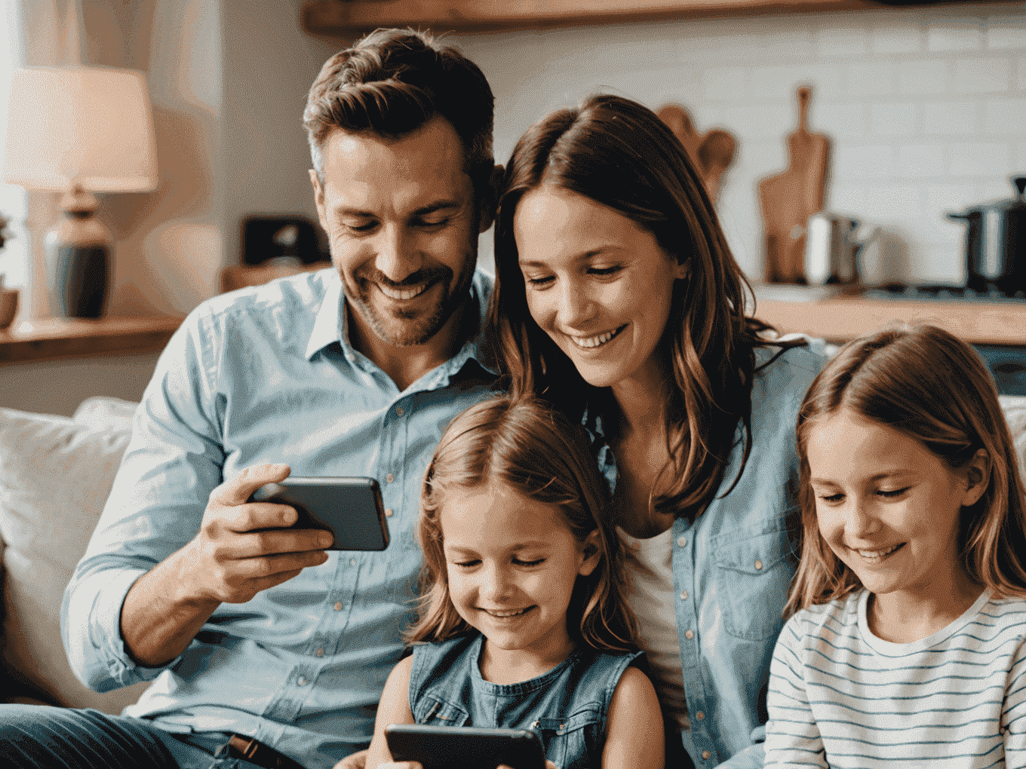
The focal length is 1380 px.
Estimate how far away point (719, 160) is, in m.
4.20
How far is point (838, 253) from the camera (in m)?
3.82
